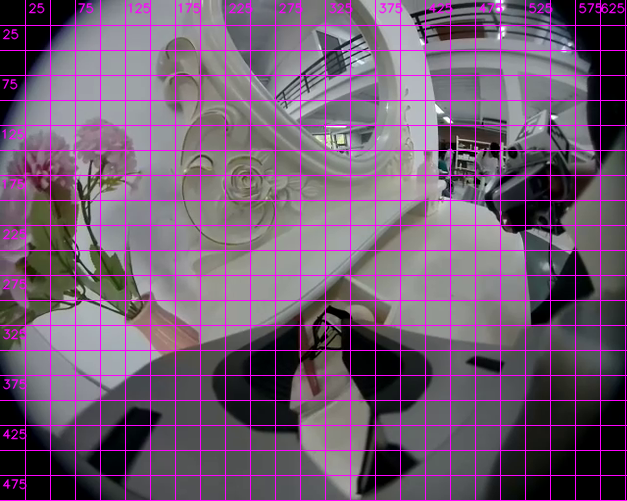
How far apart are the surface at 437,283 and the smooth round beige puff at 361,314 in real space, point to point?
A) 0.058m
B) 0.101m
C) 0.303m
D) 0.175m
D) 0.175m
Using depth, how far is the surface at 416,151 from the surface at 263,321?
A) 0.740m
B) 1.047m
A) 0.740m
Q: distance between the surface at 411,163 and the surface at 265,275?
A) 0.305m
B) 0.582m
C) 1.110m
B) 0.582m
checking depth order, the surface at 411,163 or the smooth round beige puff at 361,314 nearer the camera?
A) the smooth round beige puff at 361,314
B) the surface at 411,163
A) the smooth round beige puff at 361,314
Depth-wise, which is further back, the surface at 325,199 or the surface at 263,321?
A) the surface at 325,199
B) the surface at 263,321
A) the surface at 325,199
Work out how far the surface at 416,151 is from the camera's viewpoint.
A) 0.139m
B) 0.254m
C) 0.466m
C) 0.466m
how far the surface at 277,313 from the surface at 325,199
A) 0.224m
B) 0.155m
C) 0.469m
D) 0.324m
A) 0.224m
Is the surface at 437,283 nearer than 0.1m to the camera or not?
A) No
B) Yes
A) No
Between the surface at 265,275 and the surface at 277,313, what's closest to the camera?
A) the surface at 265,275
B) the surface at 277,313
B) the surface at 277,313
